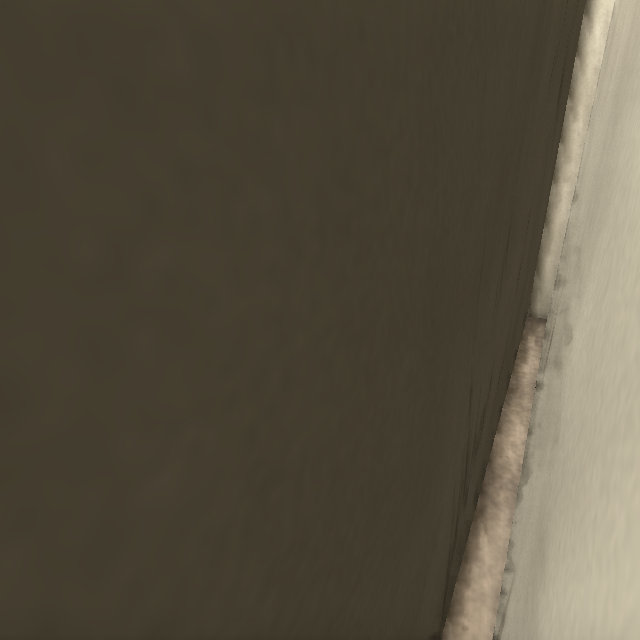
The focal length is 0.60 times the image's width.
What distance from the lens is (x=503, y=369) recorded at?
1151 mm

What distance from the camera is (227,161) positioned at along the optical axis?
88mm

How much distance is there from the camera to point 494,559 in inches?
40.97

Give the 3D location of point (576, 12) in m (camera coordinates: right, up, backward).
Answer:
(0.758, 0.909, -1.162)

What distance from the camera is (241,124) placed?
89mm

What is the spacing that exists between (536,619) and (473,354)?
0.293 m

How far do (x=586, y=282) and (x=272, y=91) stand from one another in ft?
1.358

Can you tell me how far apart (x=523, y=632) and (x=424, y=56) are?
0.428 m

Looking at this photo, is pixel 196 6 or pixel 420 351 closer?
pixel 196 6

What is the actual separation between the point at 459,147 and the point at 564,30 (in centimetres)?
93.5

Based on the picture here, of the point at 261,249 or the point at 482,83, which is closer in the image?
the point at 261,249

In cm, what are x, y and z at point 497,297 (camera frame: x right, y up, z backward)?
(29.1, 3.7, -64.4)

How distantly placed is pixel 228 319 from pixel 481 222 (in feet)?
1.162

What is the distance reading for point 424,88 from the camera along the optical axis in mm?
186

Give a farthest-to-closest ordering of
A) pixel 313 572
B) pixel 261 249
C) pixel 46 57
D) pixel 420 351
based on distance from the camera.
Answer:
pixel 420 351, pixel 313 572, pixel 261 249, pixel 46 57

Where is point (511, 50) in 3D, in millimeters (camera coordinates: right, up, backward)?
(177, 249, -363)

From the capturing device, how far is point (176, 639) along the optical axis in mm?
101

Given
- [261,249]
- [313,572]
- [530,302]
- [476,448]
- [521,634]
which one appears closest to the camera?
[261,249]

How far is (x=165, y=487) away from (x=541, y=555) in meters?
0.343

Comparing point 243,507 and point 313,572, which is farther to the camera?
point 313,572

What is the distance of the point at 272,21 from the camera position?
9.2cm

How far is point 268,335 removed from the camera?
0.113m

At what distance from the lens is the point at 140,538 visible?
0.085 metres
